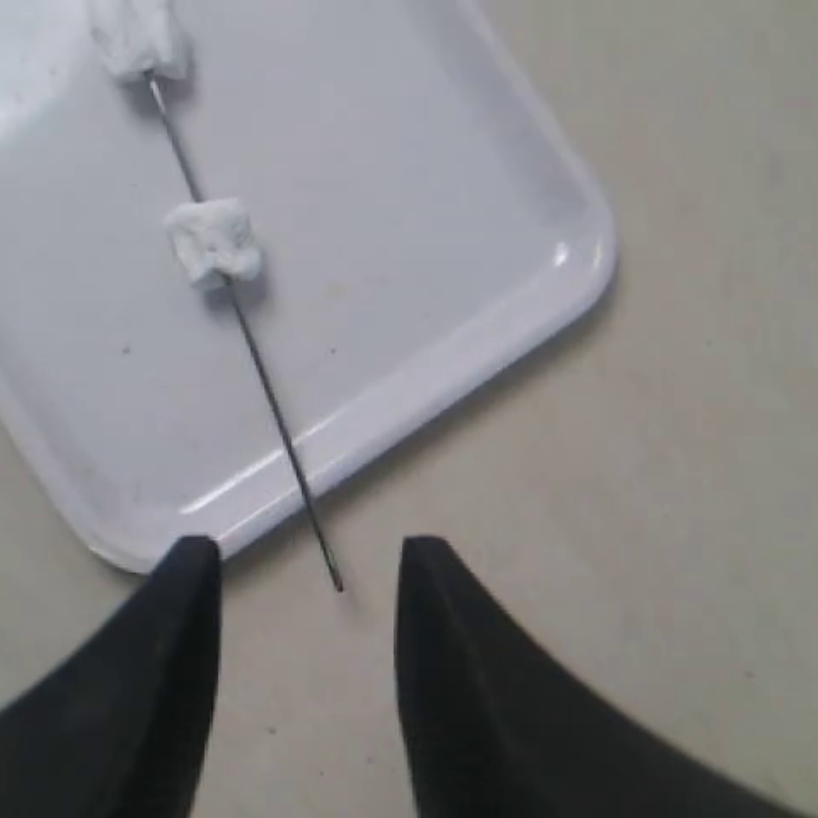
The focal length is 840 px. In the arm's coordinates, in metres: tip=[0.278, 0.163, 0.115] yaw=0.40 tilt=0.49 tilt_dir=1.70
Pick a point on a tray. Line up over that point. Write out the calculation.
Tray: pixel (432, 220)
Going straight down, the gripper lands at: (244, 530)
Gap right in the picture ≈ 0.059 m
Gap up in the picture ≈ 0.098 m
Picture right, in the arm's axes = (cos(yaw), sin(yaw)) = (cos(0.40), sin(0.40)) = (0.921, 0.389)
Picture up, in the arm's axes = (-sin(yaw), cos(yaw)) = (-0.389, 0.921)
Move = gap right × picture right + gap up × picture up = 0.059 × (0.921, 0.389) + 0.098 × (-0.389, 0.921) = (0.016, 0.113) m
Goal = tip + move = (0.278, 0.163) + (0.016, 0.113) = (0.294, 0.276) m
Distance to move = √(0.016² + 0.113²) = 0.114 m
Lined up to begin with (within 0.02 m)? 0.114 ≥ 0.02, so no
